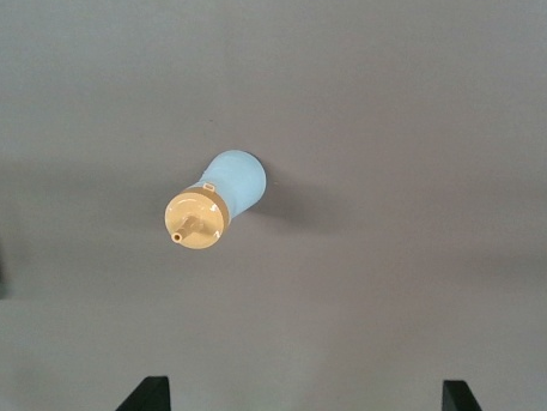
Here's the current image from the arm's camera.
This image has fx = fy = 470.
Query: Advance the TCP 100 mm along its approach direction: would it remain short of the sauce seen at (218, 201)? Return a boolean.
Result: true
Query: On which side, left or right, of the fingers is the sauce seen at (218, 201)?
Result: I'm going with left.
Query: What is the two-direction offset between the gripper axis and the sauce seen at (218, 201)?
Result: Go 94 mm left and 48 mm up.
